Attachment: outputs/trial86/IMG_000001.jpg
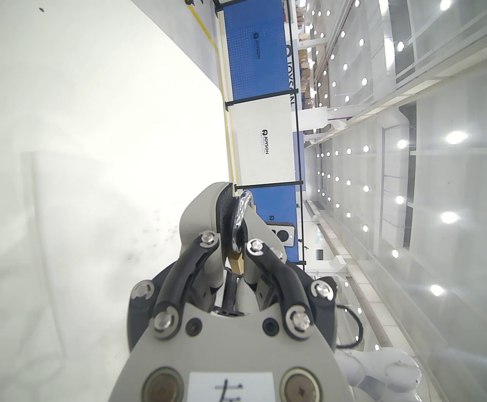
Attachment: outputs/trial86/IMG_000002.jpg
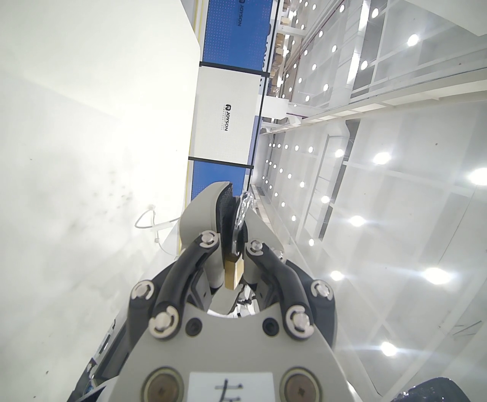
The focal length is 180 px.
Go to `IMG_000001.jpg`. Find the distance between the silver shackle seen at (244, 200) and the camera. The depth is 12.0 centimeters.
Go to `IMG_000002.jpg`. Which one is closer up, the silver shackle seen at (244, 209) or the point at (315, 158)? It's the silver shackle seen at (244, 209).
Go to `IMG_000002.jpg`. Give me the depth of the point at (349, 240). It's 435.5 centimeters away.
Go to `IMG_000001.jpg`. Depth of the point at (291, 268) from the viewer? Depth: 8.2 centimeters.
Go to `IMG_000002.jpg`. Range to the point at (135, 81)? Somewhere near 24.8 centimeters.
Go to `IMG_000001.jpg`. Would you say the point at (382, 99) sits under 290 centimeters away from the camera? no
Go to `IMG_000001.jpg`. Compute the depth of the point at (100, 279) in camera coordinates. It's 19.5 centimeters away.
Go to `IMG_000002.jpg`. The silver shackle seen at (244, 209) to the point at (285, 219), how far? 701.2 centimeters or so.
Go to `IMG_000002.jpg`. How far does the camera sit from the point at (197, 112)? That's 284.2 centimeters.
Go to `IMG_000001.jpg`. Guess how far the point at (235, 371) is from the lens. 4.9 centimeters, roughly.
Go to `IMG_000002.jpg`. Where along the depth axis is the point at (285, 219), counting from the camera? Around 685.3 centimeters.
